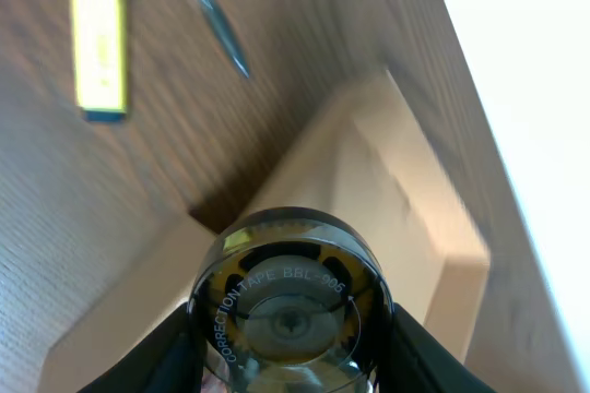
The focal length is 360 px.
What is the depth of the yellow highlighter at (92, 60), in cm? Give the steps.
Real size ≈ 3.0 cm
Edge pixels: (74, 61), (124, 60)
Size in the image = √((124 − 74)² + (61 − 60)²) = 50 px
Distance from the camera = focal length × real size ÷ size in the image = 360 × 3.0 ÷ 50 = 21.6 cm
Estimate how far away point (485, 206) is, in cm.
45.0
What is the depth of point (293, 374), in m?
0.082
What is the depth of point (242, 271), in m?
0.078
